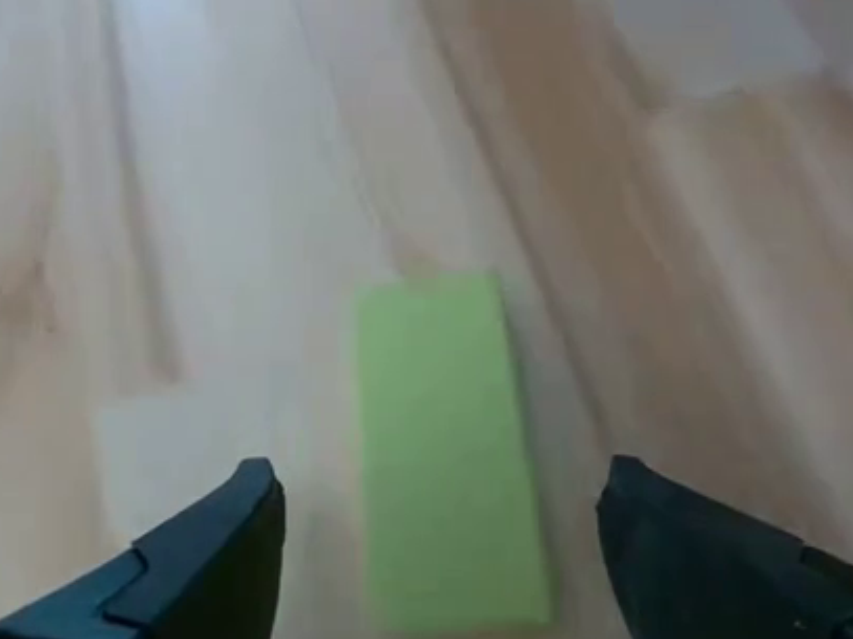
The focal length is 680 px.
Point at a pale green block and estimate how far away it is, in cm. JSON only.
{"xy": [457, 566], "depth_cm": 12.3}
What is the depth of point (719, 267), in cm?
13.7
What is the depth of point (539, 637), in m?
0.118
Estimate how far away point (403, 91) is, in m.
0.161
